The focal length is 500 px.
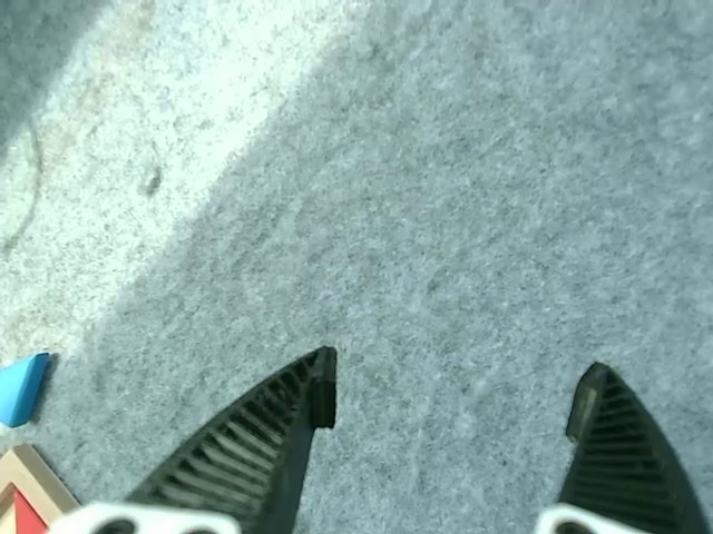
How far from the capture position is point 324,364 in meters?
0.12

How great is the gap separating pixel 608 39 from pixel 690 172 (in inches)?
2.01

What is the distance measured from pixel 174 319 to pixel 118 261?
35 millimetres

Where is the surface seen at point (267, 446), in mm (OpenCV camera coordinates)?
(-18, 32, 90)

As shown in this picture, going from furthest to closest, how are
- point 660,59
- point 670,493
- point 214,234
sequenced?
point 214,234, point 660,59, point 670,493

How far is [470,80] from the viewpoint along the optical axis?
17.7 centimetres

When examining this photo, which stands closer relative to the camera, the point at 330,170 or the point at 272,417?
the point at 272,417

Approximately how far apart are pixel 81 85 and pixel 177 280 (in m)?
0.10

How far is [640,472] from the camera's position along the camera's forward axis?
3.43 inches

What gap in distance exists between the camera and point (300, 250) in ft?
0.63

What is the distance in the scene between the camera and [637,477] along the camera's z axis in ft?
0.28

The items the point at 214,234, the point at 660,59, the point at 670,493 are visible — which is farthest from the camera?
the point at 214,234

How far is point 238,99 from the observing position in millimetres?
199

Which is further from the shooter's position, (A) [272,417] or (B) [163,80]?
(B) [163,80]

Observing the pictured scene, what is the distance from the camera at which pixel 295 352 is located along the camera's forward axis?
191mm

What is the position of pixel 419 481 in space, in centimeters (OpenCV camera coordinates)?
(1.8, 7.7, 18.0)

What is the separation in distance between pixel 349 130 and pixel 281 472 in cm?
13.4

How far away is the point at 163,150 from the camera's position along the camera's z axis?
20.6 centimetres

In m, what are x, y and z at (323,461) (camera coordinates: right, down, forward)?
(-0.017, 0.073, 0.188)

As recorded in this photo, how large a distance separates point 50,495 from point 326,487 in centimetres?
11.8

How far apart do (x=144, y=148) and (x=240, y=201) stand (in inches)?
1.95

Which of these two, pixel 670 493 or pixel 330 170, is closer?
pixel 670 493

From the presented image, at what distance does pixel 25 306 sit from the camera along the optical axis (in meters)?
0.22
